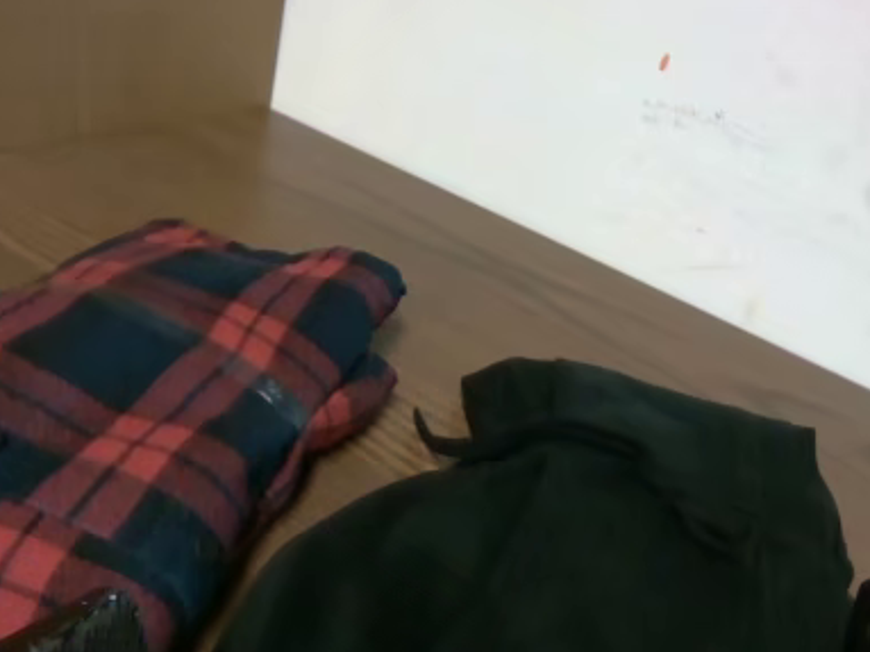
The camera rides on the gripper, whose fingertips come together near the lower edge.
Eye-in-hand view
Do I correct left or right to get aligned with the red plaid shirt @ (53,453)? Left.
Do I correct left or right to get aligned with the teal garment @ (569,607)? Right.
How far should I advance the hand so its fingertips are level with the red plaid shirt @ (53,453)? 13.0 centimeters.
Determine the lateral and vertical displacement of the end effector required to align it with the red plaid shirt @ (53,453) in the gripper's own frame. Left 13.8 centimeters, down 5.9 centimeters.
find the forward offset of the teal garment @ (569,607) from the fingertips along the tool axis 11.8 centimeters.
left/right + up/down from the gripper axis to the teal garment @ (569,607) Right 3.1 centimeters, down 11.3 centimeters.
